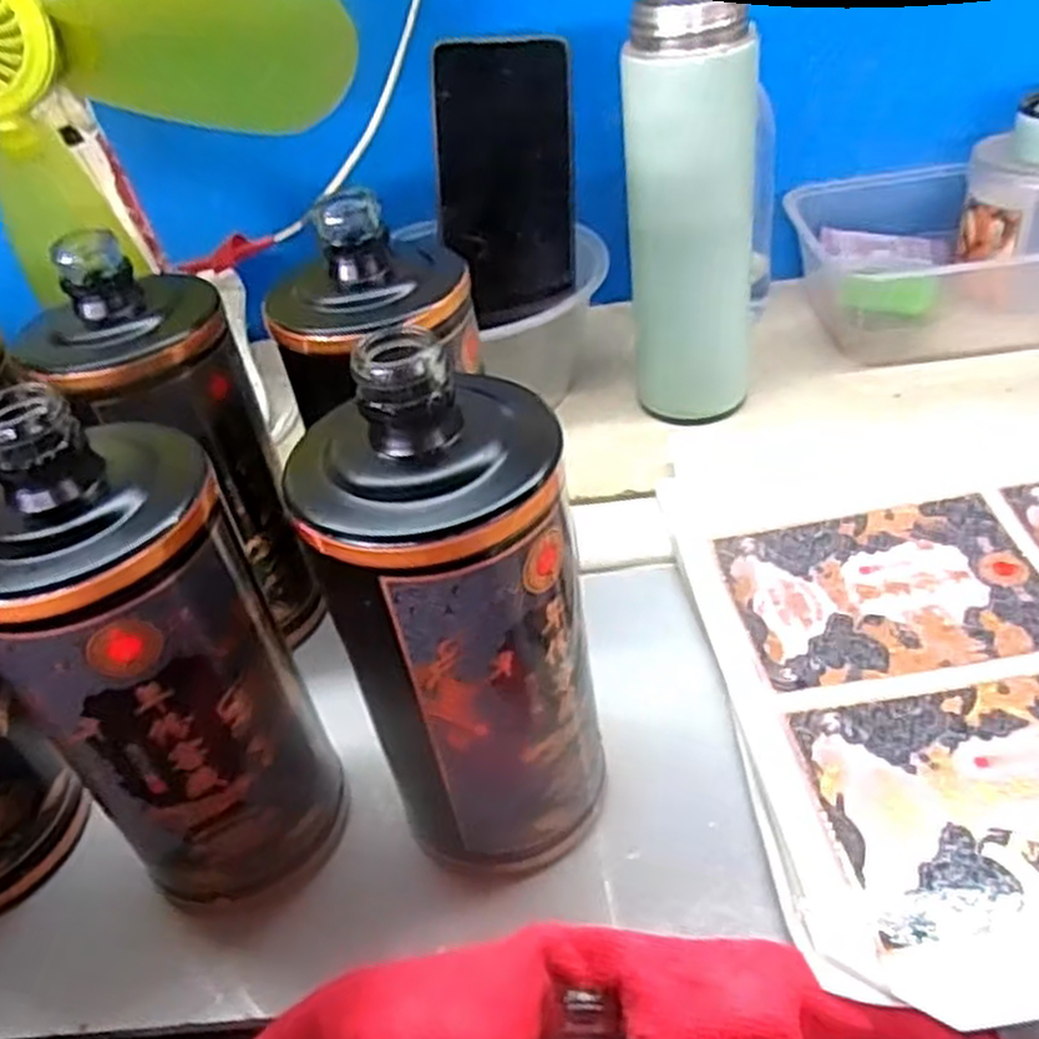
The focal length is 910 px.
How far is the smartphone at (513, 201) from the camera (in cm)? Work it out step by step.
Edge pixels: (498, 39), (511, 324)
True span parallel to the image plane ≈ 15.7 cm
Apparent span = √((511 − 498)² + (324 − 39)²) = 285 px
Depth = focal length × true span ÷ apparent span = 910 × 15.7 ÷ 285 = 50.1 cm
